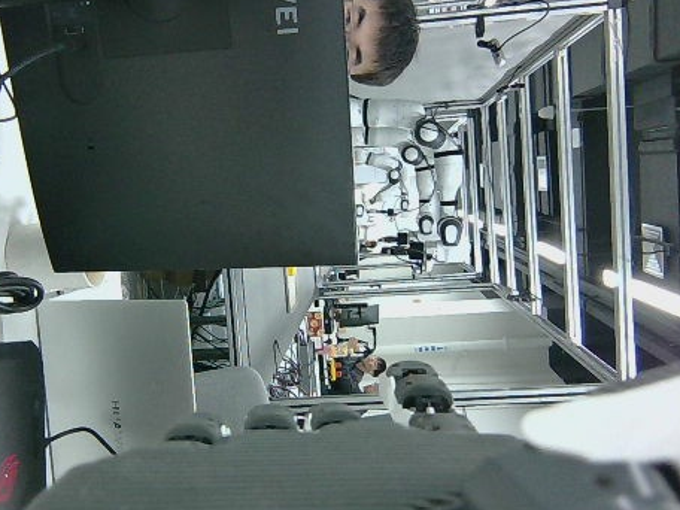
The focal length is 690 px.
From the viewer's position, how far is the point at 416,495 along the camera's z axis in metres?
0.094

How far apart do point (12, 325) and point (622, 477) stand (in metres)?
0.806

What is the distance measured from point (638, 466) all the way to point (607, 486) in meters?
0.011

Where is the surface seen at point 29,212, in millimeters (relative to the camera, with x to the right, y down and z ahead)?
(-397, -54, 857)

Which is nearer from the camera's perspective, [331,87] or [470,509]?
[470,509]

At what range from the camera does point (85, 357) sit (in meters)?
0.814

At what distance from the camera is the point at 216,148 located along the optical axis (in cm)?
67.5

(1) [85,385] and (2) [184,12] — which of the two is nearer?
(2) [184,12]

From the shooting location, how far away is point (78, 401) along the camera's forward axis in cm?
81.7

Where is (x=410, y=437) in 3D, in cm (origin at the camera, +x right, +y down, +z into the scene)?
(1.2, 3.1, 11.8)

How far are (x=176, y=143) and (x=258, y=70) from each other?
110 mm

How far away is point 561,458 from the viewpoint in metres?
0.087

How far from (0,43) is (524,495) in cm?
86.6

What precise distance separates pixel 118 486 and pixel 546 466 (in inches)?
2.40

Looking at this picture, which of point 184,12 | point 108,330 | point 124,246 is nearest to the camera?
point 184,12

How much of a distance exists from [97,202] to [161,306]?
16.7cm

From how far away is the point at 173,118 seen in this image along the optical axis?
0.668m

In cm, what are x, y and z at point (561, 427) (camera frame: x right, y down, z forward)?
(3.4, 2.6, 10.8)

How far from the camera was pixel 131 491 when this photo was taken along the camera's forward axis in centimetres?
10.0

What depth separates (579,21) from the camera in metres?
2.147

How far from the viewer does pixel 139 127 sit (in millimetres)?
675

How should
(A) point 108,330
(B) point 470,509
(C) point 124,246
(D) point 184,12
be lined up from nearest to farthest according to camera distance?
(B) point 470,509, (D) point 184,12, (C) point 124,246, (A) point 108,330

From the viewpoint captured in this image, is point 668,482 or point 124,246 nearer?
point 668,482
